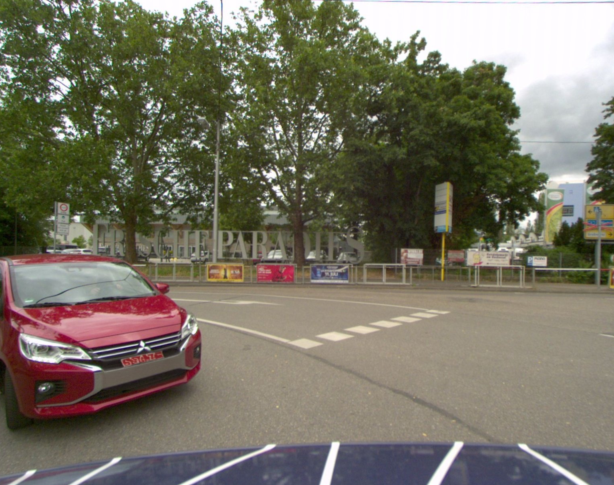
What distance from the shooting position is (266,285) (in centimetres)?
1805

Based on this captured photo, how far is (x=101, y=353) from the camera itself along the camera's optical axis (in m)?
3.29

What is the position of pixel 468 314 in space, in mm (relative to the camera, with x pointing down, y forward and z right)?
(1833, 8784, 4121)

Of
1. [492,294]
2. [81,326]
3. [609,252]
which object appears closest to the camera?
[81,326]

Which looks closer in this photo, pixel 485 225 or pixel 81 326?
pixel 81 326

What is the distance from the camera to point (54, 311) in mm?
4930

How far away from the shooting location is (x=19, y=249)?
33.0 metres

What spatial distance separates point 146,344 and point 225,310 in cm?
637

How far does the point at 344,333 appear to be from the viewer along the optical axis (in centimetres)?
698

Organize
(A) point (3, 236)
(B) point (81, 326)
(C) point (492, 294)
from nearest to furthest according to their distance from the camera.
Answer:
(B) point (81, 326)
(C) point (492, 294)
(A) point (3, 236)

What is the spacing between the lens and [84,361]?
3177 millimetres

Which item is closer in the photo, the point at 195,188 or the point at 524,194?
the point at 524,194

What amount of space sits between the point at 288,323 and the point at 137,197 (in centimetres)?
1954

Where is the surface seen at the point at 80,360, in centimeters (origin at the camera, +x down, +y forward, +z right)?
(99, 318, -186)

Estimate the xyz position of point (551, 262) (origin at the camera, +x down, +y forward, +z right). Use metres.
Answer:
(1.08, 18.41, 13.18)

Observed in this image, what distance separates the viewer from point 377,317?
28.0 ft

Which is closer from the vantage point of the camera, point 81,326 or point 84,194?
point 81,326

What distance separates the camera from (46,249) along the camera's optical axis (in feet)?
110

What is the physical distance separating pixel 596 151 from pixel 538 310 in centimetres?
1605

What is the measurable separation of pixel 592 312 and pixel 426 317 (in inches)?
191

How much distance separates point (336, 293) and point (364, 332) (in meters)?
7.53

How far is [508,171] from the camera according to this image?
18.5 m

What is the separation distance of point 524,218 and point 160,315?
70.1 feet
